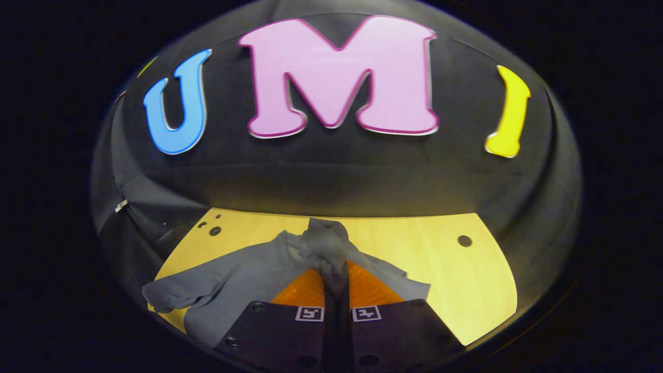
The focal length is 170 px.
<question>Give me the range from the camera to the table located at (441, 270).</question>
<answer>31.0 centimeters.</answer>
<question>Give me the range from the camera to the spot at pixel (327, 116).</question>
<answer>26.9 centimeters.</answer>
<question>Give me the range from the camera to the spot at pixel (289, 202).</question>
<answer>49.2 centimeters.</answer>
